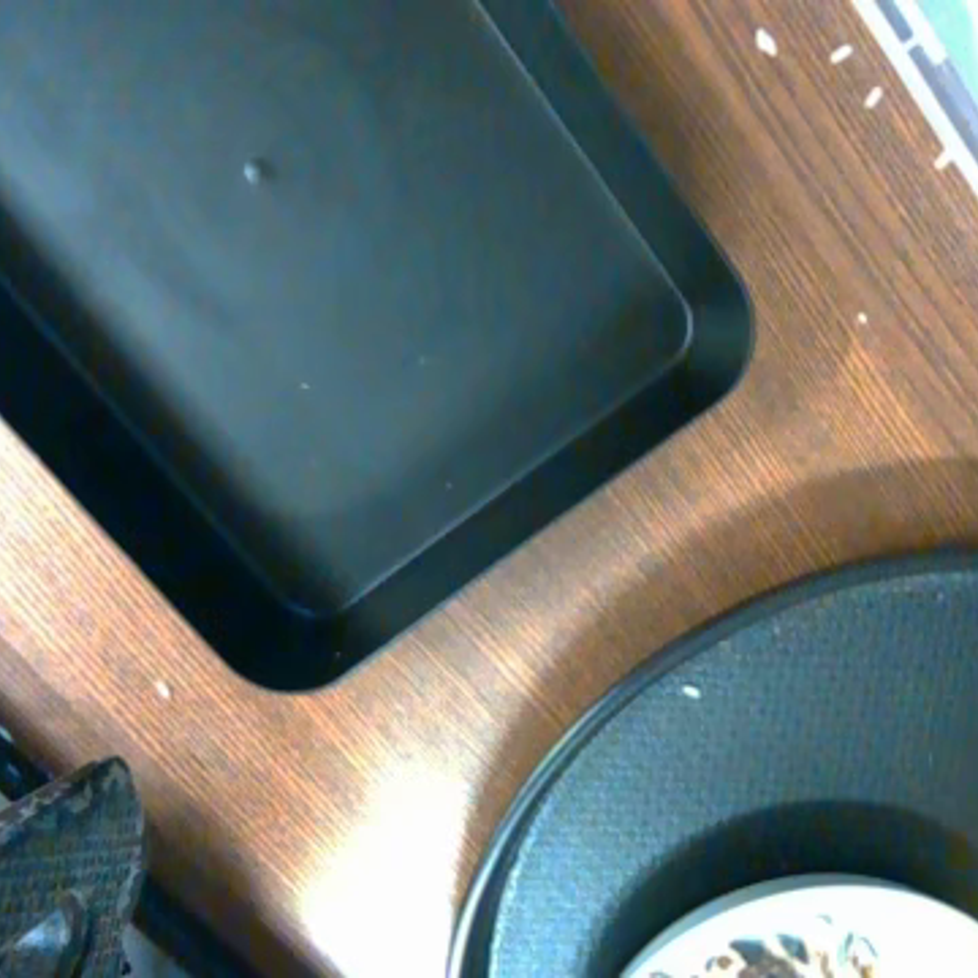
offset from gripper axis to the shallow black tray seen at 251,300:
10 cm to the left, 0 cm up
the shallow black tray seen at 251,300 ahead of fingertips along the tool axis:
21 cm
